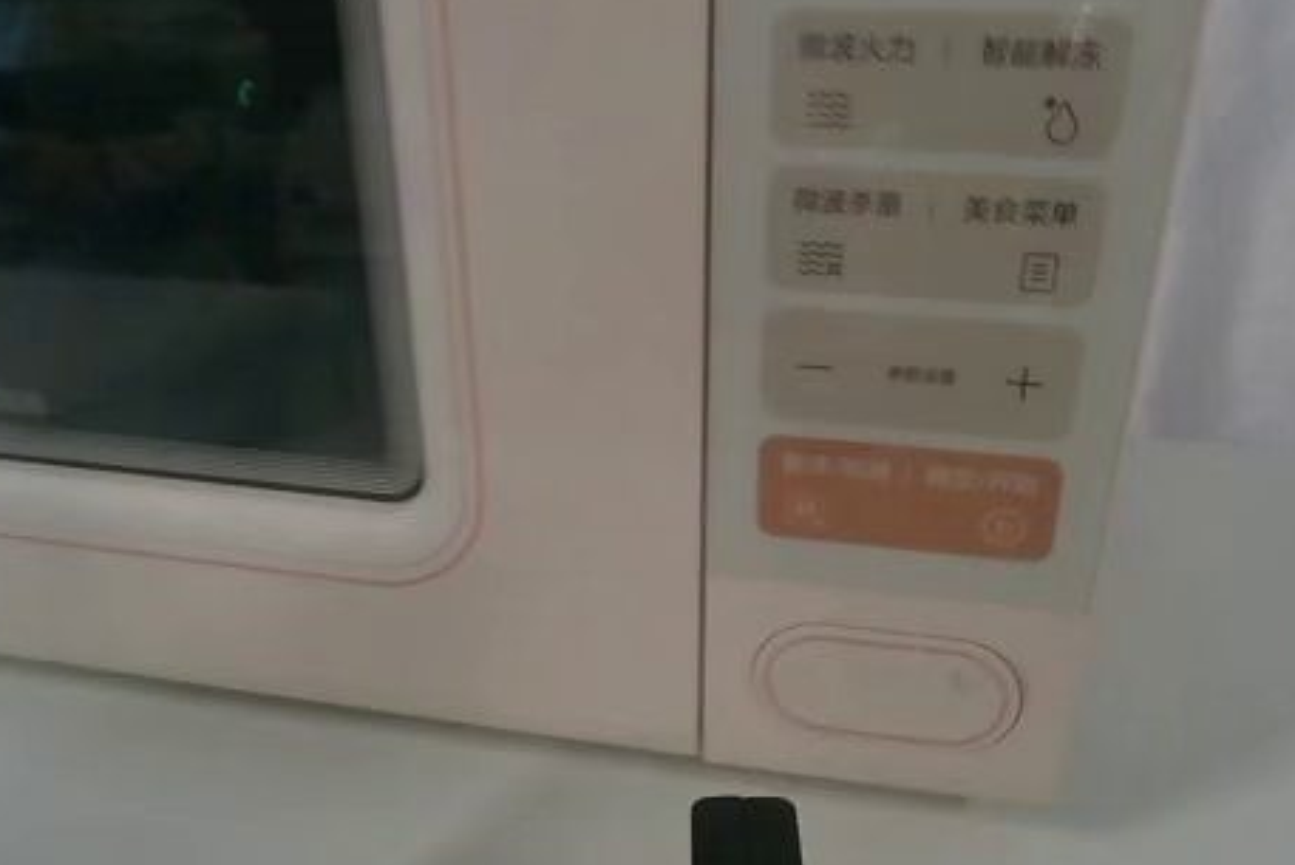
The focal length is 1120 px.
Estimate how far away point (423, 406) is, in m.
0.237
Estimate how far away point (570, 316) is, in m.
0.219
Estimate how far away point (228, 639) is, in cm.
27.4
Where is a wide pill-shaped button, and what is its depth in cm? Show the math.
Location: (888, 684)
Endpoints: (754, 673), (1021, 700)
Size in the image = √((1021 - 754)² + (700 - 673)²) = 268 px
Actual size ≈ 5.7 cm
Depth = focal length × actual size / size in the image = 1120 × 5.7 / 268 = 23.8 cm
